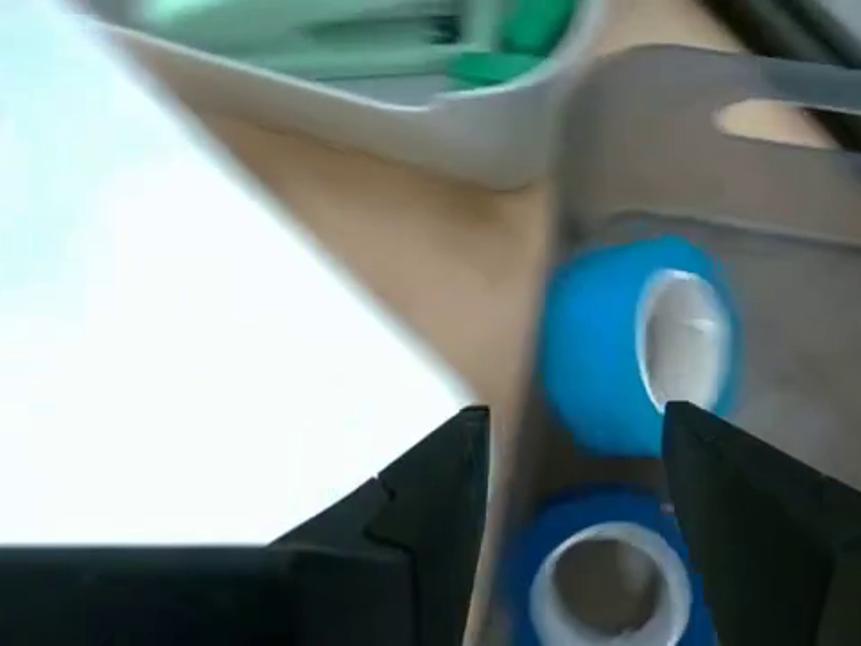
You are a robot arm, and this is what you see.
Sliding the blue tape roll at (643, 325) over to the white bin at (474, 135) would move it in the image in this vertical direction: up.
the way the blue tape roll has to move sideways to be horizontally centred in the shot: left.
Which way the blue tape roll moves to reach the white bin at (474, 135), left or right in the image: left.
